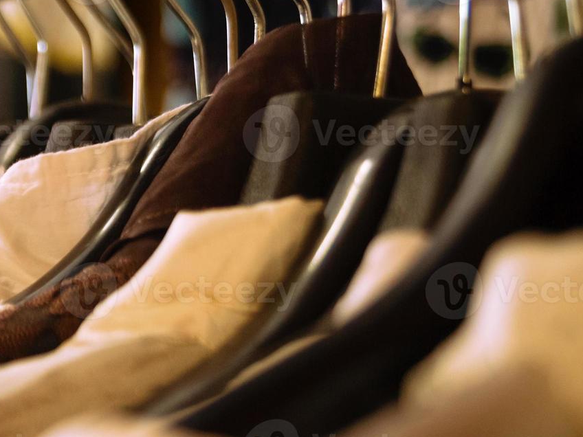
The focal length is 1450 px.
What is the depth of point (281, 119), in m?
0.488
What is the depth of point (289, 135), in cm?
48.3
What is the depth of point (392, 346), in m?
0.392
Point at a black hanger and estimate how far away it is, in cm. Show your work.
Pixel: (119, 203)
Opposite edges: (22, 301), (202, 99)
Apparent size = √((202 − 22)² + (301 − 99)²) = 271 px
Actual size ≈ 9.9 cm
Depth = focal length × actual size / apparent size = 1450 × 9.9 / 271 = 53.0 cm
